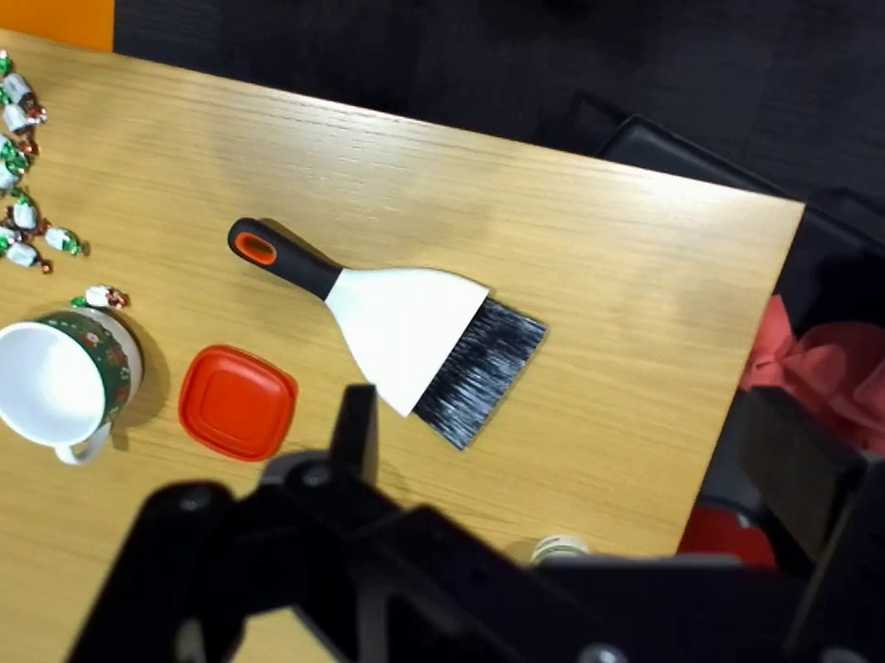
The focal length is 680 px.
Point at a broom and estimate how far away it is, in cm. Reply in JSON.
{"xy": [407, 318], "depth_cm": 63.1}
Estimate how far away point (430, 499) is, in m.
0.695
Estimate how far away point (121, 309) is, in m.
0.677
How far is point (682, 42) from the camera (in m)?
1.264
